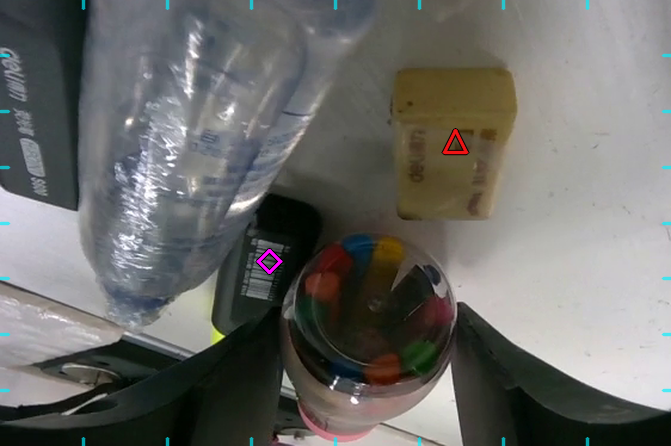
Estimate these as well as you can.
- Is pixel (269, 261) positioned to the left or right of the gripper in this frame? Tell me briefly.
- Hmm, left.
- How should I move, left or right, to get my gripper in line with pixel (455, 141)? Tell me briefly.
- Right, I think.
